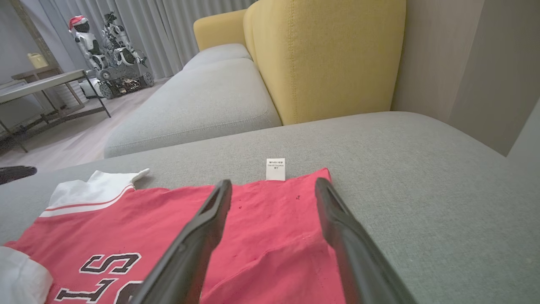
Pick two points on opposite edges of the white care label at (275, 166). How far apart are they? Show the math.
True size: about 3.2 cm
Opposite edges: (275, 158), (275, 180)
Size in pixels = 180 - 158 = 22 px
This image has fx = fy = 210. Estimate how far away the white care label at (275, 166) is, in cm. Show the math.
Depth = focal length * true size / size in pixels = 210 * 3.2 / 22 = 30.5 cm
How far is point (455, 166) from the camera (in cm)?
27.0
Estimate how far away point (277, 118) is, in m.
0.666
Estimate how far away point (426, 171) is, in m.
0.269
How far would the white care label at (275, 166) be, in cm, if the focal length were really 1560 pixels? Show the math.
Depth = focal length * true size / size in pixels = 1560 * 3.2 / 22 = 226.9 cm
